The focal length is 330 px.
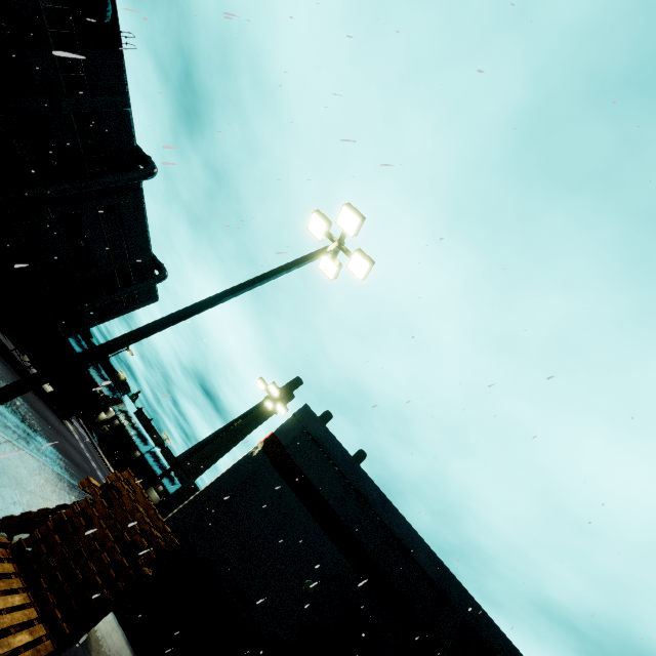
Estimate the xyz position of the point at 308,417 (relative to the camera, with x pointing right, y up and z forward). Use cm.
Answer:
(-109, -490, 1792)

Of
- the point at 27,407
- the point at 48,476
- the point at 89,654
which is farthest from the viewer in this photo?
the point at 27,407

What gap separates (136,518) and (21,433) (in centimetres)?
1481

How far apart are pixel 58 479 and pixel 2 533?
35.1 feet

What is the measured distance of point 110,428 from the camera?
7538 cm

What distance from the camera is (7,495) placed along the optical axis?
934 centimetres

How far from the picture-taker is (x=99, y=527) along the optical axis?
663 centimetres

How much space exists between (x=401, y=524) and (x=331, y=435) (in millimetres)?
5450

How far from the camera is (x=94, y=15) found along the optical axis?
2002 centimetres

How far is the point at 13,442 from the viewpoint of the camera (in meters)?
12.9

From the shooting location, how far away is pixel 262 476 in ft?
52.0

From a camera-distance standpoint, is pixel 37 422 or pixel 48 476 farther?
pixel 37 422

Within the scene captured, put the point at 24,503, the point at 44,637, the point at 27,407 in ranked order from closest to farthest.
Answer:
the point at 44,637 < the point at 24,503 < the point at 27,407

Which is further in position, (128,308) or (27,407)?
(128,308)

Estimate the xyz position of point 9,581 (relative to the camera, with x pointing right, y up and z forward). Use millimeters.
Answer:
(-5341, -4257, 5504)

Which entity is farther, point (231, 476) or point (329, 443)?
point (329, 443)

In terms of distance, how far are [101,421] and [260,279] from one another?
8721 cm

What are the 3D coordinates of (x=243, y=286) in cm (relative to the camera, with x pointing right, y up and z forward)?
(-195, 96, 758)

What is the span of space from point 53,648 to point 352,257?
32.5ft

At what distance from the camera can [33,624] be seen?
217 inches

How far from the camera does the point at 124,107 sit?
2503cm

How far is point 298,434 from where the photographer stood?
683 inches

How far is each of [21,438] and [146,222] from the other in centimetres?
2474
